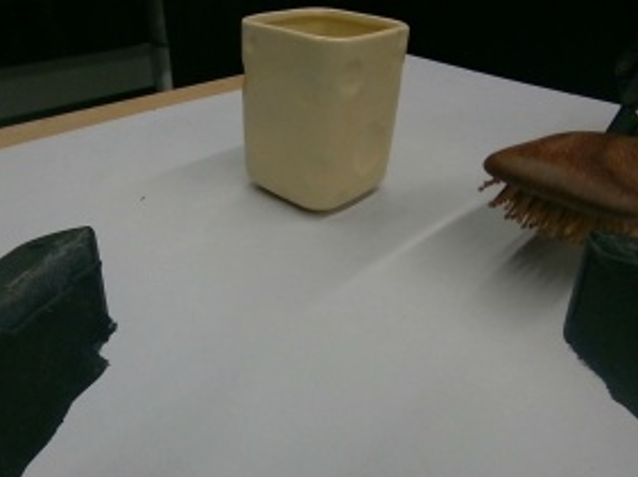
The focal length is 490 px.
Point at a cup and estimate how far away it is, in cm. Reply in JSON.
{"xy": [324, 55], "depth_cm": 25.9}
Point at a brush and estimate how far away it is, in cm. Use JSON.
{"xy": [591, 181], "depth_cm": 24.9}
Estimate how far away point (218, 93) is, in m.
0.570
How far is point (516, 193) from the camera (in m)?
0.280
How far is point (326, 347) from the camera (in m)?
0.227
